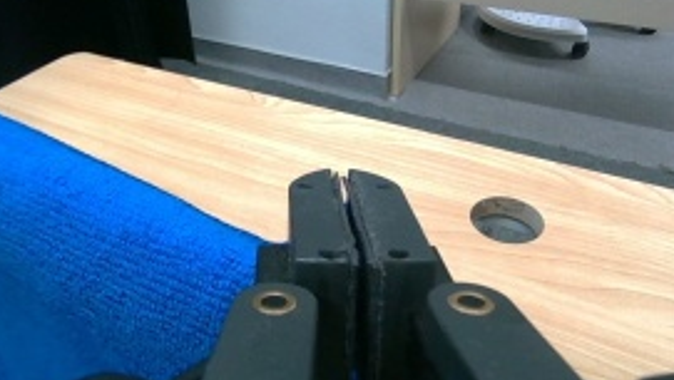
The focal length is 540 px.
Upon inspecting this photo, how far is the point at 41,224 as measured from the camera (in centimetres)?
13.8

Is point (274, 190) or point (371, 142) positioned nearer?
point (274, 190)

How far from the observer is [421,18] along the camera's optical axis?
1680mm

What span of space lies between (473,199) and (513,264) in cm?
6.6

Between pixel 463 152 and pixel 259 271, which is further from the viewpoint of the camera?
pixel 463 152

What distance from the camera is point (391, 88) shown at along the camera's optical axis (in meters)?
1.676

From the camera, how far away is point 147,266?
0.110m

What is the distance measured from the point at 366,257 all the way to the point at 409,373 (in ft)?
0.060

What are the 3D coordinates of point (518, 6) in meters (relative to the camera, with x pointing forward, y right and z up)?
(1.400, 0.456, 0.467)

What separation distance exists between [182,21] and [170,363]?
167.9 cm

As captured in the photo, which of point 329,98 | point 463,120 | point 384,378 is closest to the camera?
point 384,378

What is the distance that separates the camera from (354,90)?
1.719m

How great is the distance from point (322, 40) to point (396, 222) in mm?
1671

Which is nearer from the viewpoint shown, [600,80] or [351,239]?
[351,239]

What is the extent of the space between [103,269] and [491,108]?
159.7 centimetres

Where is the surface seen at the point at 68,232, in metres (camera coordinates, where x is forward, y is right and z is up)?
(0.132, -0.069, -0.011)

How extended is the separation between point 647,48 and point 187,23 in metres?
1.511

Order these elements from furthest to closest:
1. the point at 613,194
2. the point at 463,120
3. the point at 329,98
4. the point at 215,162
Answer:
1. the point at 329,98
2. the point at 463,120
3. the point at 215,162
4. the point at 613,194

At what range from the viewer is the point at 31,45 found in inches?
60.93

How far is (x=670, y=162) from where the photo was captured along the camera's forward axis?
54.68 inches

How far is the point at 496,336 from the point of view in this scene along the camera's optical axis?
0.065m

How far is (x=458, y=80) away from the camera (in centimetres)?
174.7

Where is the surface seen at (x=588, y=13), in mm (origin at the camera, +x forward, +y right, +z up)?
(1333, 596, 423)
